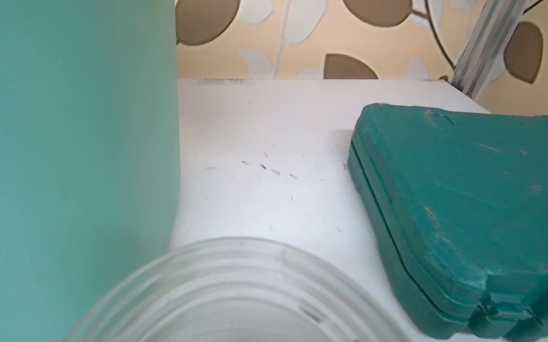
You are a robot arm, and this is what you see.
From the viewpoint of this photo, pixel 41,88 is eighty-four millimetres away.
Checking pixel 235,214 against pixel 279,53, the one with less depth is pixel 235,214.
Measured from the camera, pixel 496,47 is five hundred eleven millimetres away.
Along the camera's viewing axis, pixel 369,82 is five hundred twenty-two millimetres out.
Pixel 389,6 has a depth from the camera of five hundred millimetres.
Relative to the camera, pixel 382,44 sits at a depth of five hundred twenty-six millimetres.
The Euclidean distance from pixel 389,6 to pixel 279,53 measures one hundred seventy-one millimetres.
